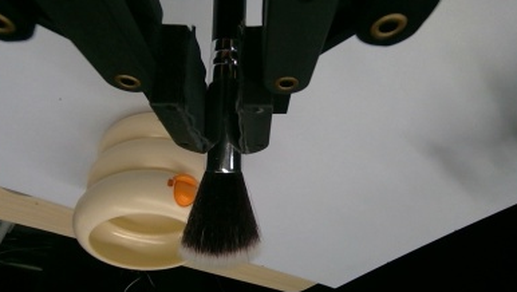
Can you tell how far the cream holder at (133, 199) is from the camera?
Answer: 18.0 centimeters.
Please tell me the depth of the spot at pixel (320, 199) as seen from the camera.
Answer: 36.7 centimeters.
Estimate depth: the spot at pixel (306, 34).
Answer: 5.2 centimeters.
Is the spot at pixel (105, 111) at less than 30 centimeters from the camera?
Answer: Yes.
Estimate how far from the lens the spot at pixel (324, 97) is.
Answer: 26.1 centimeters.
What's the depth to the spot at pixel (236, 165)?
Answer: 8.4 centimeters.
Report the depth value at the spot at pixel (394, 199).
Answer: 38.9 centimeters.
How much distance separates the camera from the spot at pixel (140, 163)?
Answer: 20.0 centimeters.
